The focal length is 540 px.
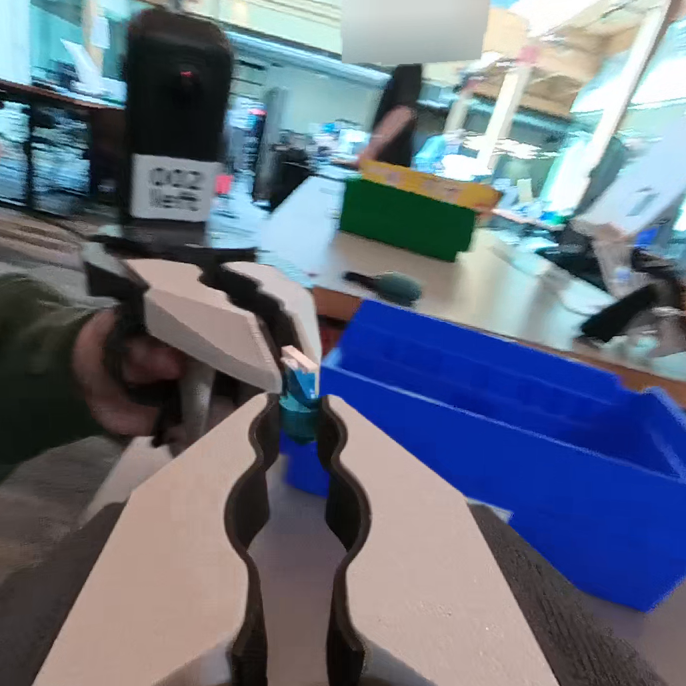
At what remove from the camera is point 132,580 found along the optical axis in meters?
0.07

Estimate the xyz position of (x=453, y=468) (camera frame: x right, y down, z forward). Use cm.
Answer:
(7.0, 8.4, 34.2)

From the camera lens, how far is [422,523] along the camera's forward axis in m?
0.09

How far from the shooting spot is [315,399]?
0.14 meters

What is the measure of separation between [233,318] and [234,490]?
3.21 inches

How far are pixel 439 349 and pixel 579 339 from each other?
0.32m

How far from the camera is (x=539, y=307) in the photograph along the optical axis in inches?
35.98

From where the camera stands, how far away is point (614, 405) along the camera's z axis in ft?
1.68

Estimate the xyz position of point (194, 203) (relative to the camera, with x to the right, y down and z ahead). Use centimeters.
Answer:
(-7.5, -6.4, 27.8)

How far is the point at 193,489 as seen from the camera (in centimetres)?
9.3

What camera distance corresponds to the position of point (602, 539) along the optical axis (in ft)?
1.10

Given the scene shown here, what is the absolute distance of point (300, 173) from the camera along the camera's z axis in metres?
4.19

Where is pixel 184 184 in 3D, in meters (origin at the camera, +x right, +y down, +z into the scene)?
(-0.077, -0.071, 0.269)

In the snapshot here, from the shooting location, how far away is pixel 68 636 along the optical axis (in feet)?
0.20
